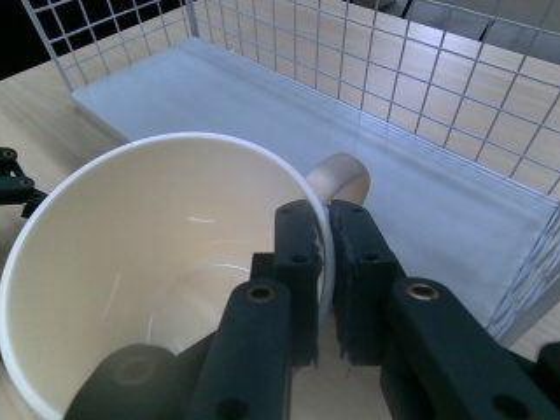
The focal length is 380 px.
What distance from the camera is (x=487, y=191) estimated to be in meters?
0.258

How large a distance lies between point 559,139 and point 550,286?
10.71 inches

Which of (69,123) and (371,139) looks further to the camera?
(69,123)

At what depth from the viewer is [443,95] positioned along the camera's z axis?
14.14 inches

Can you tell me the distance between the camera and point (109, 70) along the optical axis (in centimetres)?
42.2

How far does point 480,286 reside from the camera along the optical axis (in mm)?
212

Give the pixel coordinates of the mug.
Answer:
[151, 237]

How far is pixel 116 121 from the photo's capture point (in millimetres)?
333

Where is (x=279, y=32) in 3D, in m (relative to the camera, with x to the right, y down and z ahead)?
(-0.001, -0.218, 0.464)

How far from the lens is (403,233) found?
23.9 cm

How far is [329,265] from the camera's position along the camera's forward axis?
9.1cm

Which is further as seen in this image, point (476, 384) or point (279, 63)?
point (279, 63)

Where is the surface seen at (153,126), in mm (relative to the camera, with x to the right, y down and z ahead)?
(-108, -71, 325)

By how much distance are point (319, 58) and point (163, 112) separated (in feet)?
0.605

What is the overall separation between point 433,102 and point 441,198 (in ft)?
0.446

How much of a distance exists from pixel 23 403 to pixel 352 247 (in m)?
0.210

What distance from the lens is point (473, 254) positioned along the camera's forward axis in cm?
22.6
